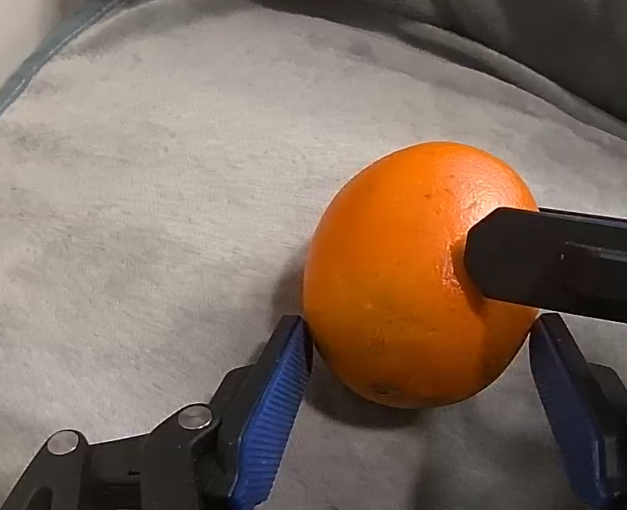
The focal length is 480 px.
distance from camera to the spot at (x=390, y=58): 23 centimetres
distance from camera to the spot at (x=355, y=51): 23 centimetres
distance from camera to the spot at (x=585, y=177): 22 centimetres
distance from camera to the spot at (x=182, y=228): 15 centimetres
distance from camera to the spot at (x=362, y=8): 24 centimetres
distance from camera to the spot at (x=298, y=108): 20 centimetres
